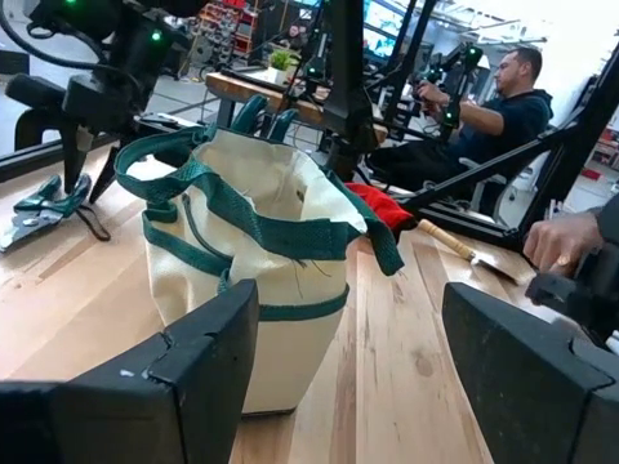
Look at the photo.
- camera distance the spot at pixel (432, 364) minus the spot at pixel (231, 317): 10.9 in
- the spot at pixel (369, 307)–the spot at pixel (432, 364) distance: 3.2 in
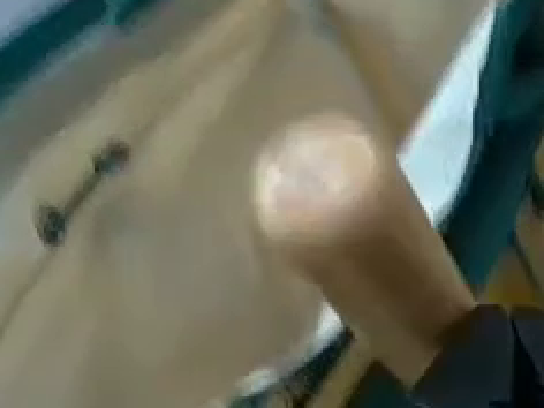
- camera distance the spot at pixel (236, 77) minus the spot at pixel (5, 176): 1.3 in
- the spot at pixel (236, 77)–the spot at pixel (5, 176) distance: 2.7 in
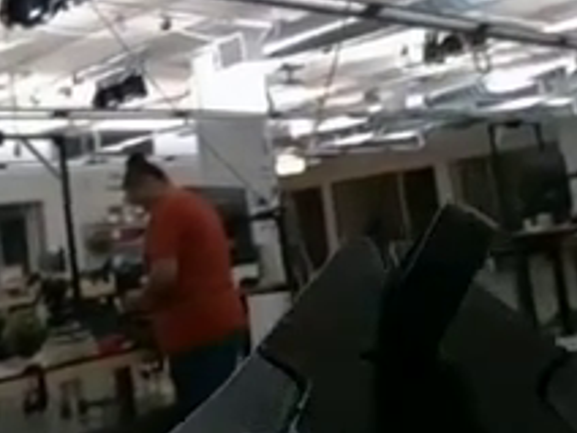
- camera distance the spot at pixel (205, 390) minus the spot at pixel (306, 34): -71.2 in
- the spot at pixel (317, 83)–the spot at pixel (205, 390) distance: 94.3 in
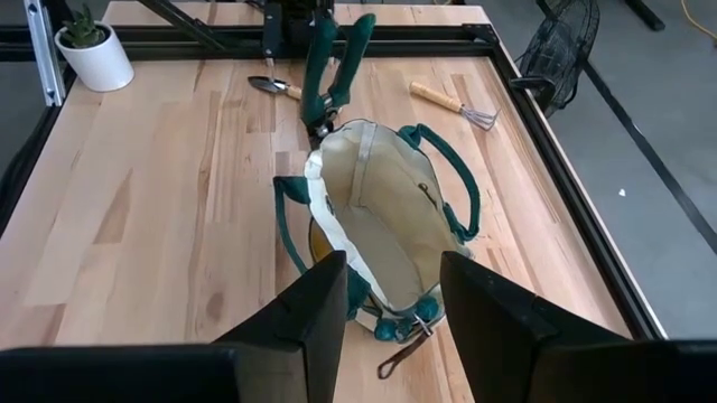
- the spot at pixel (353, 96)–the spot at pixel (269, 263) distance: 12.5 in
